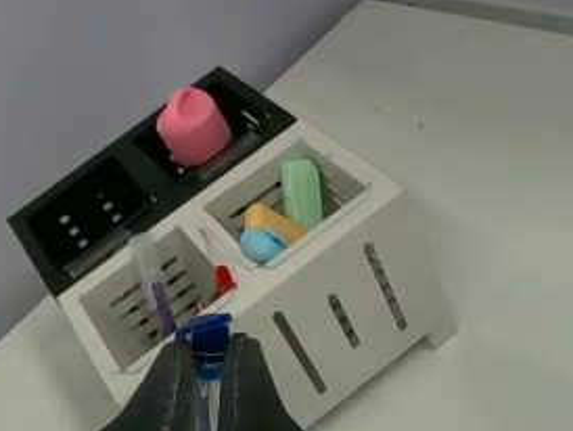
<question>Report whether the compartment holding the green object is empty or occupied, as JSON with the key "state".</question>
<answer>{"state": "occupied"}</answer>
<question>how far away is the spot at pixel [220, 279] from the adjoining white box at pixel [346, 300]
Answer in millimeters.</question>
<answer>73 mm</answer>
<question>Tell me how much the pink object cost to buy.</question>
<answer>The photo can't show what the pink object cost.</answer>
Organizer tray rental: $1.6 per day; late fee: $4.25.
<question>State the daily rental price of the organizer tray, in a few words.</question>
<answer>$1.6 per day</answer>
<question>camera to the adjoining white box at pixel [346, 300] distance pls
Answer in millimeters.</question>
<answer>458 mm</answer>
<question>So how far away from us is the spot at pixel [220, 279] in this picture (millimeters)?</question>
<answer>435 mm</answer>
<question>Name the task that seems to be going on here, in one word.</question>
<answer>Organizing</answer>
